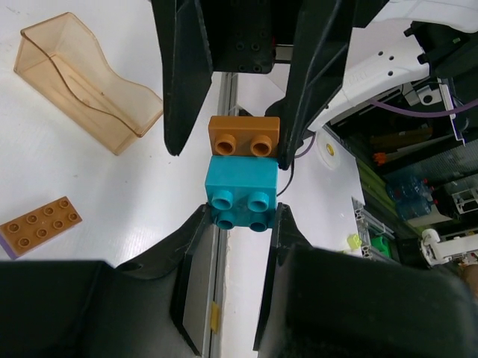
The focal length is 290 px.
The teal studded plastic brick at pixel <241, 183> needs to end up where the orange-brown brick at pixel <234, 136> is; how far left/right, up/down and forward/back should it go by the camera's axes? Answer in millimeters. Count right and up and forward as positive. (-3, 21, 5)
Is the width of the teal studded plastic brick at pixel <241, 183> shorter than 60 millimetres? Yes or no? yes
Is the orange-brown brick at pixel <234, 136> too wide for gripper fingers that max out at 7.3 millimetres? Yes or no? yes
